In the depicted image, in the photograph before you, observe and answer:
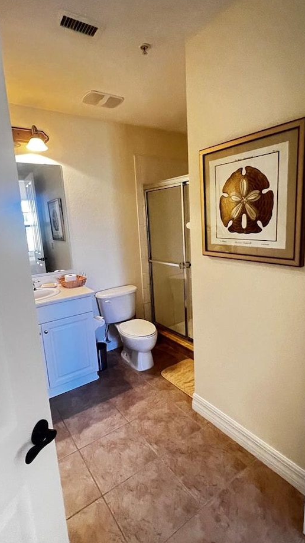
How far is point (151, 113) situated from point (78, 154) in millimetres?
775

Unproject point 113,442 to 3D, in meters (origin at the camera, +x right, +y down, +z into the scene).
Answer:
(-0.25, 1.11, 1.82)

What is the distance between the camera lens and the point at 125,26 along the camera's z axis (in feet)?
4.64

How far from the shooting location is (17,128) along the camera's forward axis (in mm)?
2273

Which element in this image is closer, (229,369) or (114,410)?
(229,369)

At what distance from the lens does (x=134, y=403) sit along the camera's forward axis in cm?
218

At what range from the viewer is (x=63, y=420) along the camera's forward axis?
6.80 feet

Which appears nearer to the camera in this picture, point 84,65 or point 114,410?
point 84,65

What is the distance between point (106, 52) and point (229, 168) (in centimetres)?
102

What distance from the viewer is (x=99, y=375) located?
2.59 metres

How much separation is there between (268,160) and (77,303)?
1.74m

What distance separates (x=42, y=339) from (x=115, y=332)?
3.20 feet

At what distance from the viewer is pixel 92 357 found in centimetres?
247

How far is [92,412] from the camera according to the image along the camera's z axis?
2127mm

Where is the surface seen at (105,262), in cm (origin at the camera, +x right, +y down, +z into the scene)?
(-49, -9, 291)

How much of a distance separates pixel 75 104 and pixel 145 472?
270cm

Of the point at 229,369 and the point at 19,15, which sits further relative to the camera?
the point at 229,369

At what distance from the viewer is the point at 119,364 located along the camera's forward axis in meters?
2.78

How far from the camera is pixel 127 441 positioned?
5.97 feet

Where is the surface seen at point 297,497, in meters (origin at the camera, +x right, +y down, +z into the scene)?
(0.74, 1.15, 1.39)

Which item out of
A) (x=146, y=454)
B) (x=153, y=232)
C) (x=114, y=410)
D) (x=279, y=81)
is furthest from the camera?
(x=153, y=232)

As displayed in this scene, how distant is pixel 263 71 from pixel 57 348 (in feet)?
7.38

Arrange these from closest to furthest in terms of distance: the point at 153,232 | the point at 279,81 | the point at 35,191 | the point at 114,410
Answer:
the point at 279,81 < the point at 114,410 < the point at 35,191 < the point at 153,232
